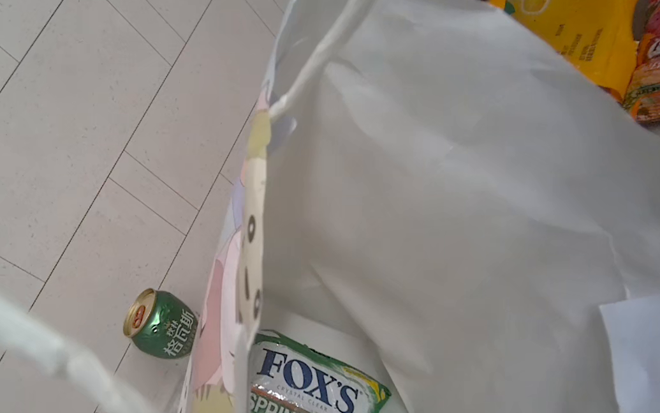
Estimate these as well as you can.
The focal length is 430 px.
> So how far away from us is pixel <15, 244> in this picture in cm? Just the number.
40
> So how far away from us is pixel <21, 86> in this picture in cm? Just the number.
42
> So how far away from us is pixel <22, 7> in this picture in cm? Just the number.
43
